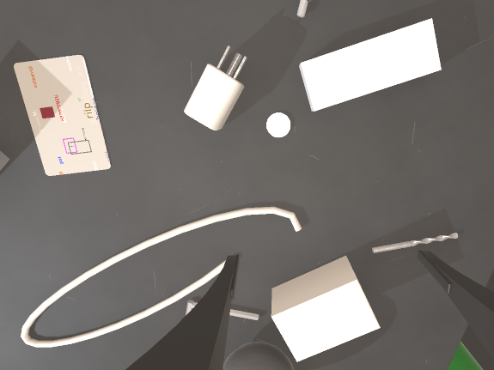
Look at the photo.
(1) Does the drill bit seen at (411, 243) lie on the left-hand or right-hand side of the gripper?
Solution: To bring the tool in line with the drill bit seen at (411, 243), nudge it right.
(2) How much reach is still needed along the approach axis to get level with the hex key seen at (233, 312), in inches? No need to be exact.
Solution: Moving straight along its axis, the tool tip reaches the level of the hex key seen at (233, 312) after 5 inches.
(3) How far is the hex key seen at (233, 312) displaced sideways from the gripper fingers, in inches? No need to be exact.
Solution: The sideways correction needed to align the end effector with the hex key seen at (233, 312) is 2 inches to the left.
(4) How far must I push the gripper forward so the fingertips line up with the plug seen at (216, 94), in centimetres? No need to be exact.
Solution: In the gripper's forward direction, the gap from the tips to the plug seen at (216, 94) measures 11 centimetres.
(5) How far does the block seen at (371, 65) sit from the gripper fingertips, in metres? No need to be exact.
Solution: Measured at the fingertips, my distance to the block seen at (371, 65) is 0.15 metres.
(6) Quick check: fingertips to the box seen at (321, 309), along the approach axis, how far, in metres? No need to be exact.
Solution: Ignoring sideways offset, the box seen at (321, 309) is ahead of the fingertips along the tool axis by 0.08 metres.
